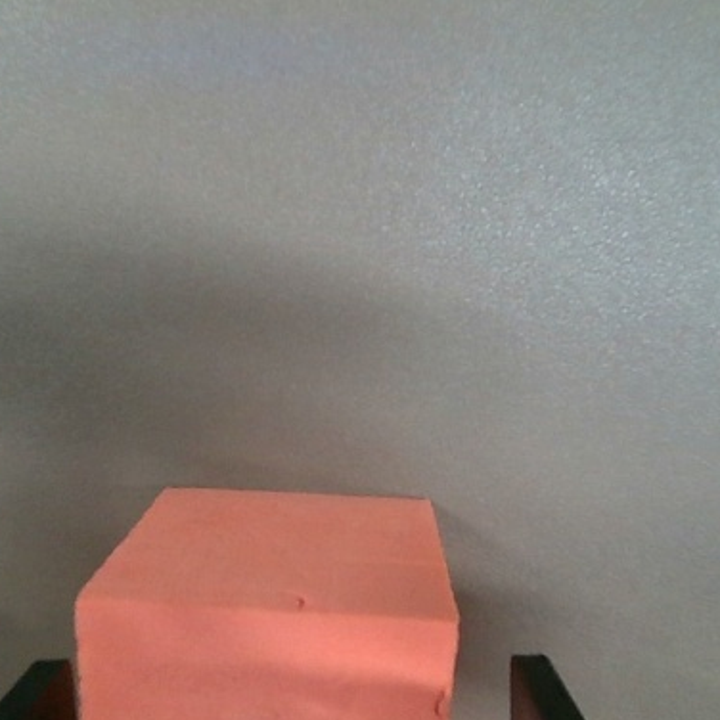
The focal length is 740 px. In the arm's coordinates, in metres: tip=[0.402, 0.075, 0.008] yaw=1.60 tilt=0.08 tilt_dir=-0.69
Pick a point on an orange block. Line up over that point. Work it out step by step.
Orange block: at (272, 675)
Going straight down, the gripper lands at: (294, 667)
Offset right in the image ≈ 0.002 m
Offset up in the image ≈ 0.025 m
Image right, in the arm's axes = (cos(yaw), sin(yaw)) = (cos(1.60), sin(1.60)) = (-0.029, 1.000)
Image up, in the arm's axes = (-sin(yaw), cos(yaw)) = (-1.000, -0.029)
Move = offset right * image right + offset up * image up = 0.002 * (-0.029, 1.000) + 0.025 * (-1.000, -0.029) = (-0.025, 0.001) m
New position = tip + move = (0.402, 0.075) + (-0.025, 0.001) = (0.377, 0.076) m
Length of the move = sqrt((-0.025)^2 + 0.001^2) = 0.025 m
Already lined up (within 0.02 m)? 0.025 >= 0.02, so no
